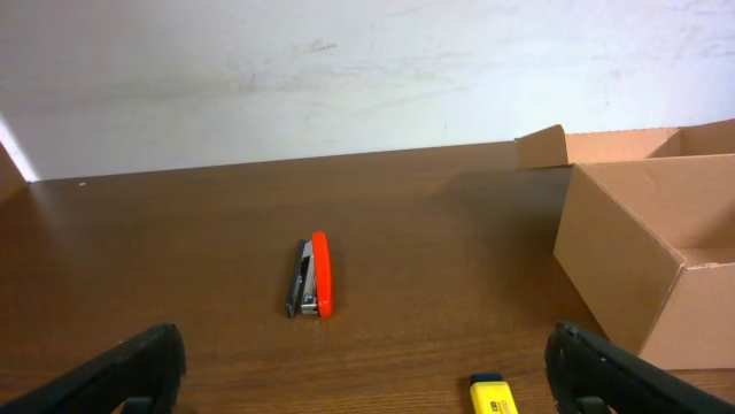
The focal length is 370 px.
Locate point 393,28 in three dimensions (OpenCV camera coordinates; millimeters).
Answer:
(36, -258, 533)

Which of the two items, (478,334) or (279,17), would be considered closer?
(478,334)

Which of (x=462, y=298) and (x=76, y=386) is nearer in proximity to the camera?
(x=76, y=386)

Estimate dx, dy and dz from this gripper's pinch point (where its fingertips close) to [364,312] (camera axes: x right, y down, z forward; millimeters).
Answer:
(-2, 57, 232)

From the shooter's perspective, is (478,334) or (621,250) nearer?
(621,250)

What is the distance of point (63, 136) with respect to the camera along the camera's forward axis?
0.594m

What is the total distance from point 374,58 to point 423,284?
1.180ft

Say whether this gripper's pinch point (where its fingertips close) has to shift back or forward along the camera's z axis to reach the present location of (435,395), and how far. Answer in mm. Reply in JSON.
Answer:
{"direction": "forward", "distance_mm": 162}

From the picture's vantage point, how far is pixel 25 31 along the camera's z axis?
1.688 ft

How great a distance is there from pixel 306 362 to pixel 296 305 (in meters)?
0.061

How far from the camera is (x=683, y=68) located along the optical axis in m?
0.578

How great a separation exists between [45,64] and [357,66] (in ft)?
1.492

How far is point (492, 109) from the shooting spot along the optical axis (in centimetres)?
60.1

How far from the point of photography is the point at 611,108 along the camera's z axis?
607 millimetres

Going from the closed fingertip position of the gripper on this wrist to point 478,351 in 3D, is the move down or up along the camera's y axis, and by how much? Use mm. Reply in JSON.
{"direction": "down", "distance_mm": 76}

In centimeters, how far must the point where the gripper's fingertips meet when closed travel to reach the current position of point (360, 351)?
21.2

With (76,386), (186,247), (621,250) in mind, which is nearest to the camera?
(76,386)

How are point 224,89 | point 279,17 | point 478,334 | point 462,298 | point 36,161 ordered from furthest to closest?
point 36,161 → point 224,89 → point 279,17 → point 462,298 → point 478,334

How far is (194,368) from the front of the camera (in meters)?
0.288

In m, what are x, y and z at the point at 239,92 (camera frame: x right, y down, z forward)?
(-0.197, -0.177, 0.570)

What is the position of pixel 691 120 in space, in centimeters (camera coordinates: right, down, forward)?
(54.8, -14.9, 62.4)

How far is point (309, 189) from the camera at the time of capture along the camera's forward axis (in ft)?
1.749

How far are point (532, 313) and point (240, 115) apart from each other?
0.497m

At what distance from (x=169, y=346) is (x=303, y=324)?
0.785ft

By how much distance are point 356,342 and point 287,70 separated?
0.420m

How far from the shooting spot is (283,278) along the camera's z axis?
37.2cm

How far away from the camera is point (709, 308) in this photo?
223 mm
